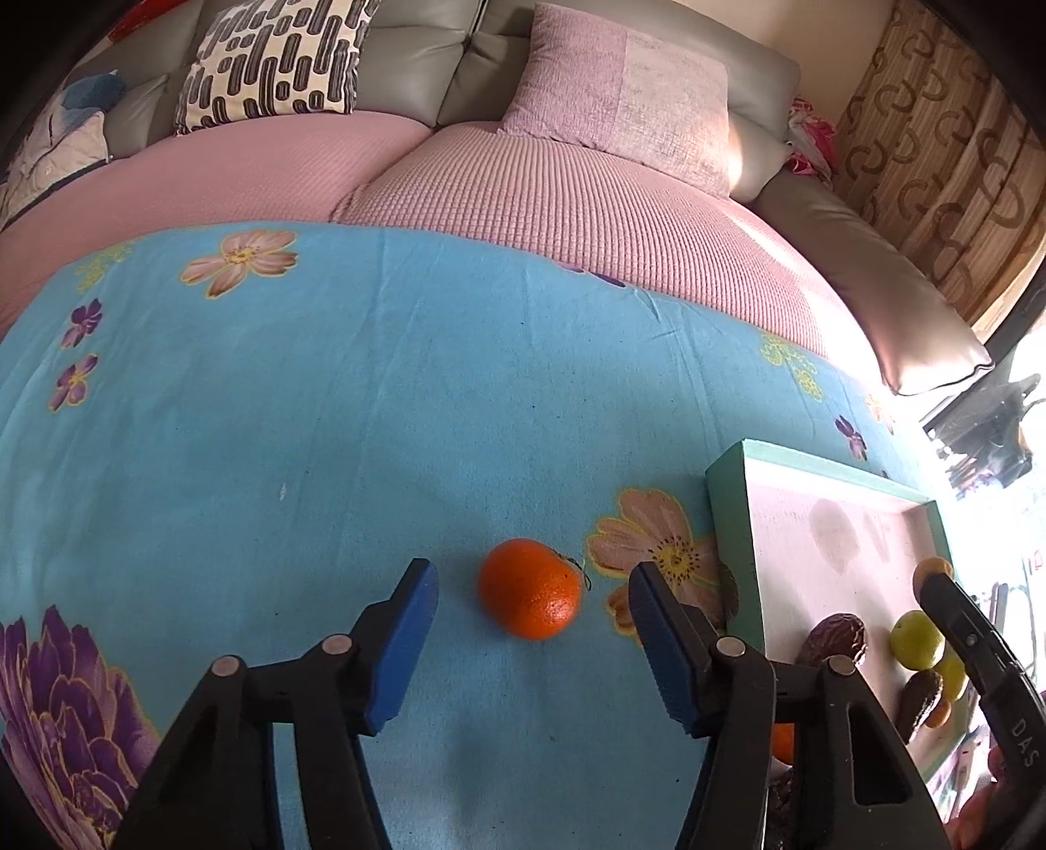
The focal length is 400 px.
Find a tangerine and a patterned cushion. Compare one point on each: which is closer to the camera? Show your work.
Tangerine: at (528, 586), depth ≈ 11.8 cm
Patterned cushion: at (652, 125), depth ≈ 44.0 cm
Depths: 11.8 < 44.0
Answer: tangerine
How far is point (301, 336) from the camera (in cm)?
17.3
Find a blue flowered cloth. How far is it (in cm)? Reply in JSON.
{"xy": [245, 420], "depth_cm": 14.3}
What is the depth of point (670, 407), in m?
0.21
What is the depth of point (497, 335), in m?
0.21
